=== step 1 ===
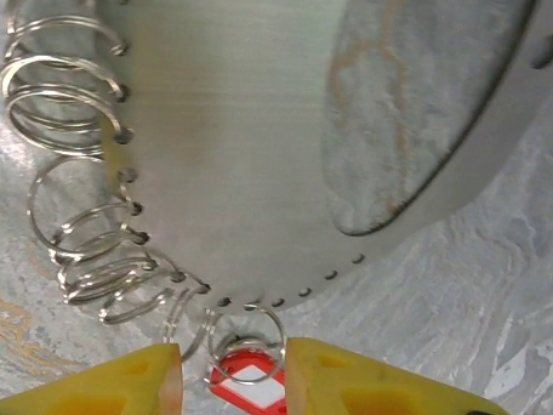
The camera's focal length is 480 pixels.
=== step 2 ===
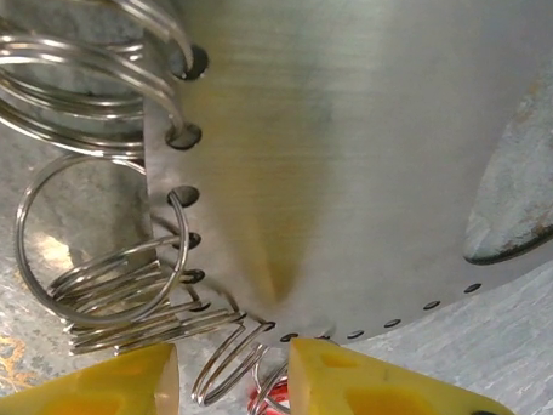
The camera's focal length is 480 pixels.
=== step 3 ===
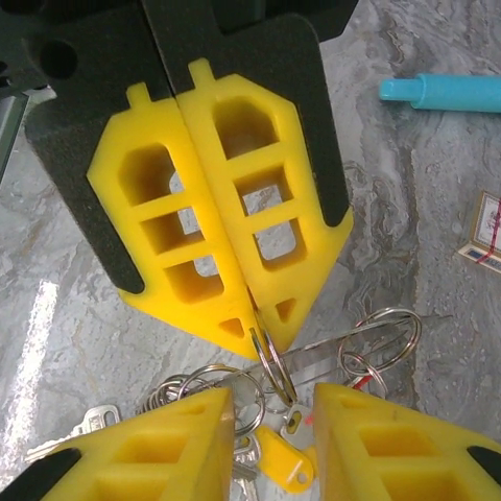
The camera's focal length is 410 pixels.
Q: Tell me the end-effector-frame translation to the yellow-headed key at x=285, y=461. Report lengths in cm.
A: Right: 0.8 centimeters, down: 14.2 centimeters, forward: 9.4 centimeters
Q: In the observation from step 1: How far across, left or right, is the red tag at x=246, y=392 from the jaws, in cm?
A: Right: 0.5 centimeters
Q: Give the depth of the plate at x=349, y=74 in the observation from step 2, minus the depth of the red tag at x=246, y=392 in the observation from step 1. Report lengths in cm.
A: -11.1 centimeters
